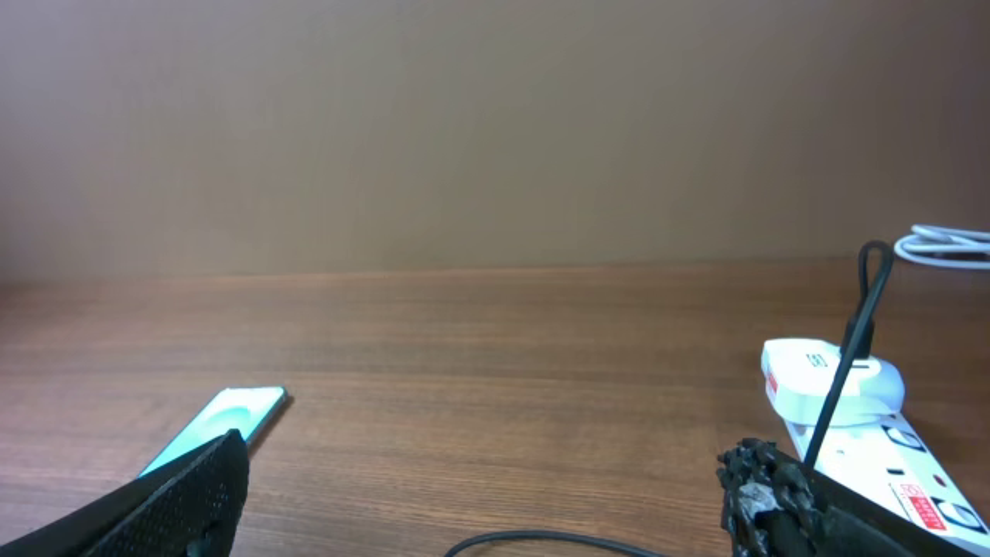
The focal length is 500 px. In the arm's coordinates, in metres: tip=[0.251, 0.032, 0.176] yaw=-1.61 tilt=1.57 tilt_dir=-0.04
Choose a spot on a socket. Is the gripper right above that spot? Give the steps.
Socket: at (924, 477)
Where the gripper would land: below the image
Error right in the image ≈ 0.216 m
Error up in the image ≈ 0.129 m
Image right, in the arm's axes = (cos(yaw), sin(yaw)) = (cos(-1.61), sin(-1.61)) = (-0.039, -0.999)
Image up, in the arm's axes = (-sin(yaw), cos(yaw)) = (0.999, -0.039)
Move = error right * image right + error up * image up = 0.216 * (-0.039, -0.999) + 0.129 * (0.999, -0.039) = (0.120, -0.221) m
Goal = tip + move = (0.251, 0.032) + (0.120, -0.221) = (0.371, -0.189) m
Length of the move = sqrt(0.120^2 + (-0.221)^2) = 0.251 m
Lined up (within 0.02 m)? 0.251 >= 0.02, so no
